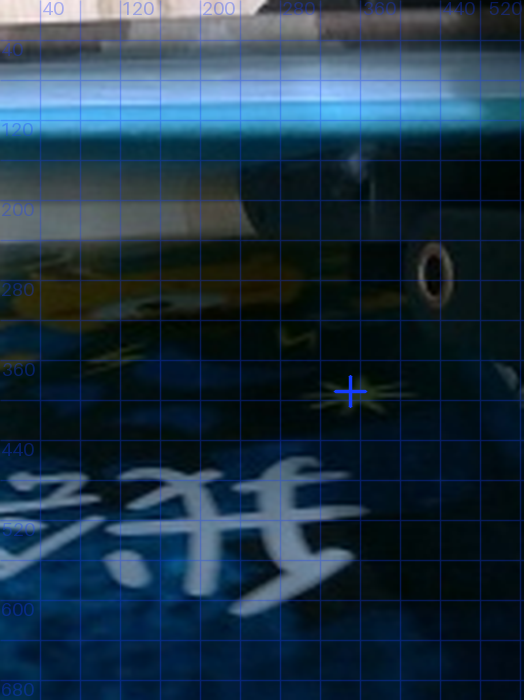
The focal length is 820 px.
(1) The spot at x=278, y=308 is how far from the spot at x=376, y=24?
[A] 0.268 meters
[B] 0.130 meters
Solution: B
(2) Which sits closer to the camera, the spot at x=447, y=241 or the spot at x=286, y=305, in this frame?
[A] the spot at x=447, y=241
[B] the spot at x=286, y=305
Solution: A
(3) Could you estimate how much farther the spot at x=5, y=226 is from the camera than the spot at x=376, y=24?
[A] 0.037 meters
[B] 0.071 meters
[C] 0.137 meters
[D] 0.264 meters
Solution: D
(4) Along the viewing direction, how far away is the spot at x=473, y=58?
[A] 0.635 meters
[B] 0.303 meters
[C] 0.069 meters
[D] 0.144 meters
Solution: C
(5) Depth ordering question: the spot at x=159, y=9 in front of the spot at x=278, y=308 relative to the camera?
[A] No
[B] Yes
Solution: A
